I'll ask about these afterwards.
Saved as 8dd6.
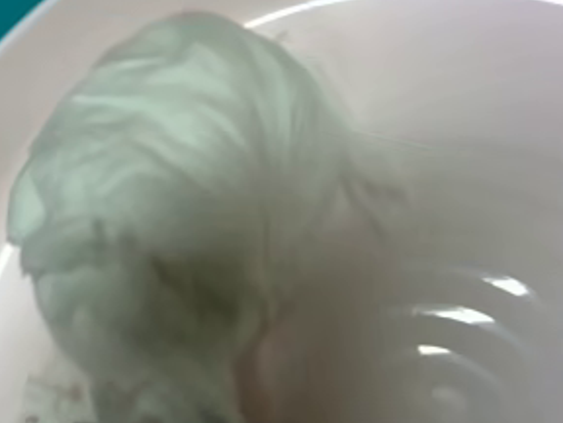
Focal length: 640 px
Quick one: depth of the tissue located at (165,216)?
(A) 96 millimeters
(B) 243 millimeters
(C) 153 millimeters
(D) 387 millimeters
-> (A)
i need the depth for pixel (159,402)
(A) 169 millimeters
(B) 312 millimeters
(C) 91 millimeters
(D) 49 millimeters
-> (C)
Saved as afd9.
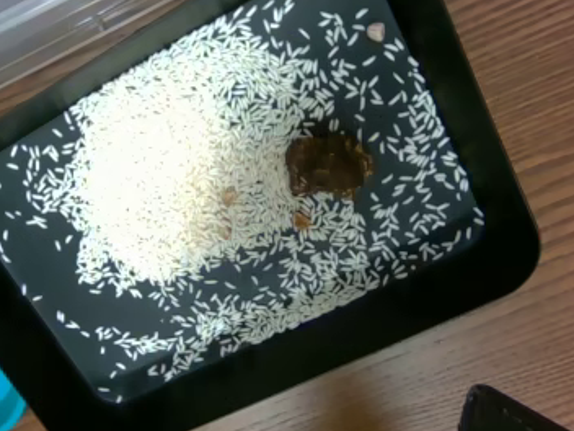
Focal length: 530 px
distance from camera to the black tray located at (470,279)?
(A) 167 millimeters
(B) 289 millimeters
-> (B)
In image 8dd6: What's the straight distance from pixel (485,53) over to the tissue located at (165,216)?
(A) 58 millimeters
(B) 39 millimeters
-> (A)
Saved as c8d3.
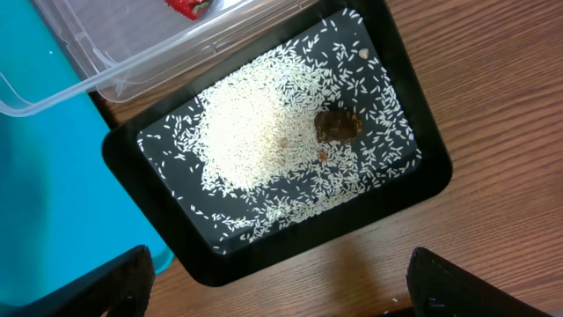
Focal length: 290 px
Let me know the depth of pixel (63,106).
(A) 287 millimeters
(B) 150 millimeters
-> (A)
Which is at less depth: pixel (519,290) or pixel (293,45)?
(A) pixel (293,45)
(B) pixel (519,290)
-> (A)
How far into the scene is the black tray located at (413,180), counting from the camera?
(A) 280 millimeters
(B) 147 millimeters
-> (A)
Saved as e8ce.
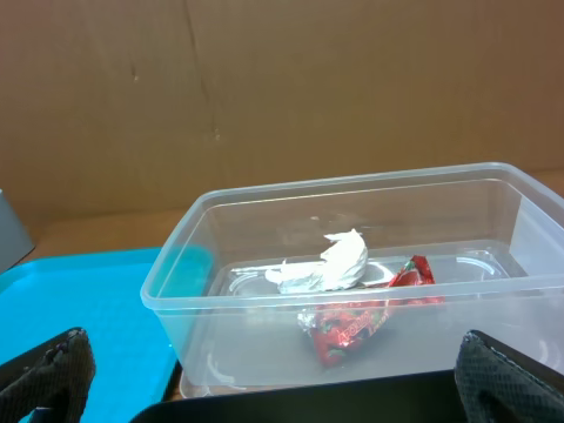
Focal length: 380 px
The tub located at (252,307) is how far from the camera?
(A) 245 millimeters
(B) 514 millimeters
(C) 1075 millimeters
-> (A)
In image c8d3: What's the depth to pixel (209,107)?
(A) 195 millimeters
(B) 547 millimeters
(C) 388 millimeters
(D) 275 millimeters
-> (D)
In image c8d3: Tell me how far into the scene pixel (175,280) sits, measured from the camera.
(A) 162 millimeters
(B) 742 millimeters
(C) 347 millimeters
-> (C)
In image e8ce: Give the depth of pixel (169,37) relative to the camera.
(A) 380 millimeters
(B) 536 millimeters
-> (B)
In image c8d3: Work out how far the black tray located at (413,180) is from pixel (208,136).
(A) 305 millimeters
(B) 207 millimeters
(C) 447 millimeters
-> (B)
